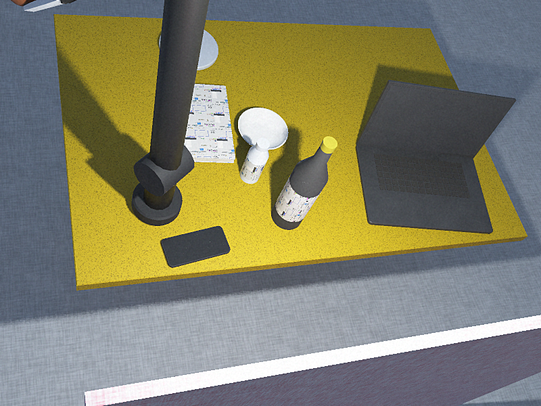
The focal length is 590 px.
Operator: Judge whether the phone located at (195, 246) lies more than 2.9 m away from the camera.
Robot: No
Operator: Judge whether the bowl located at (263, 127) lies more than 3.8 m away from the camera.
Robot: No
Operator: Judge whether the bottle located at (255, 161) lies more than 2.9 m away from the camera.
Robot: No
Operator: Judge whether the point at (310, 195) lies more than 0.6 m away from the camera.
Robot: Yes
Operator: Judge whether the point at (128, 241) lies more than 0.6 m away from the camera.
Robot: Yes
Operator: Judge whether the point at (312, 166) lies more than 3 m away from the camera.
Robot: No
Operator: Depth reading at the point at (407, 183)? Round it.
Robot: Approximately 1.5 m
